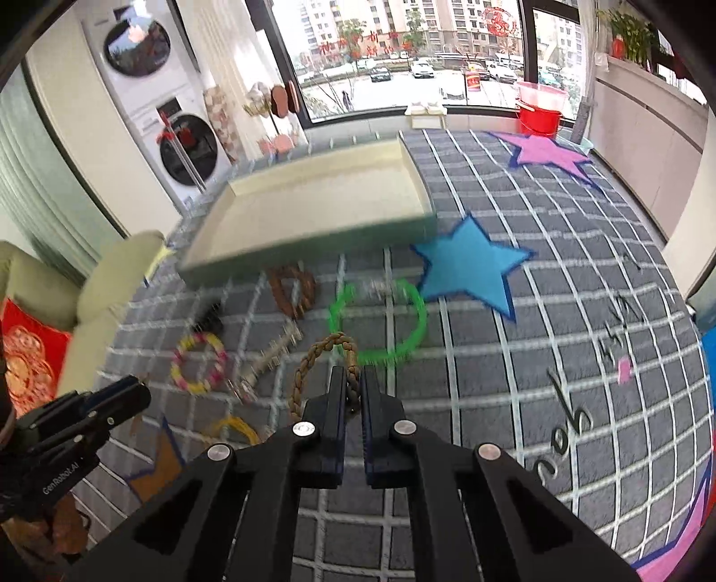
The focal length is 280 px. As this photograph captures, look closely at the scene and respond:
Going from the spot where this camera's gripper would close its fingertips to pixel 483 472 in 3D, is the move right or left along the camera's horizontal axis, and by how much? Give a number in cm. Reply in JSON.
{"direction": "right", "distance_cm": 3.1}

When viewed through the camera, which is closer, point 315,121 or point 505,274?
point 505,274

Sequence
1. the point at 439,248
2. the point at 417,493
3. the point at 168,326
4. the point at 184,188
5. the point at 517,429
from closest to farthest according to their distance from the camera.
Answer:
the point at 417,493
the point at 517,429
the point at 439,248
the point at 168,326
the point at 184,188

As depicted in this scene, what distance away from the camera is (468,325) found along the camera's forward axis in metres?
0.197

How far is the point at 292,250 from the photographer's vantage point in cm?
25.6

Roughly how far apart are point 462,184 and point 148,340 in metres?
0.436

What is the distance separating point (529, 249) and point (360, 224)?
166mm

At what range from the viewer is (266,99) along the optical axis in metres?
1.357

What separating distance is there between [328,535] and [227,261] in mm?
261

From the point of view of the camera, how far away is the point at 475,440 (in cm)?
14.8

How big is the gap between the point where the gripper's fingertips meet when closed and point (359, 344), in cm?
8.0

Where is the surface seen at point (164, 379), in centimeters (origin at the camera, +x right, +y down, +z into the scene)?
(-19.2, 7.6, 23.0)

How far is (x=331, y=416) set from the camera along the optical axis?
0.080 meters

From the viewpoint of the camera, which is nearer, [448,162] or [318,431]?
[318,431]

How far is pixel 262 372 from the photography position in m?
0.213

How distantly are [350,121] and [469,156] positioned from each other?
1.805 metres

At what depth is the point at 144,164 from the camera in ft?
2.605

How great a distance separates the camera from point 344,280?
9.80 inches

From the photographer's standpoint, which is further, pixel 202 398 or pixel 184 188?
pixel 184 188

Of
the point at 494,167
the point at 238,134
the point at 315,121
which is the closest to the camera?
the point at 494,167

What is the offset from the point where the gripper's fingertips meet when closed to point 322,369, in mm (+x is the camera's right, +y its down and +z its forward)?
(-22, 11, 74)

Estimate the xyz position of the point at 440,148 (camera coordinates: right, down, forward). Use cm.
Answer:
(14.2, -24.7, 36.6)

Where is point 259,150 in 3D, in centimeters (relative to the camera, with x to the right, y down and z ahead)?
(-68.0, -115.5, 173.8)

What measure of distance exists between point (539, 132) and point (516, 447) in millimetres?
1938

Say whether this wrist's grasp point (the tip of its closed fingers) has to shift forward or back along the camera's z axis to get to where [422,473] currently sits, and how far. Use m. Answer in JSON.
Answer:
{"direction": "back", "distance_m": 0.075}

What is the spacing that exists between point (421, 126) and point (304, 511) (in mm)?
2026

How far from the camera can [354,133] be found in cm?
178.8
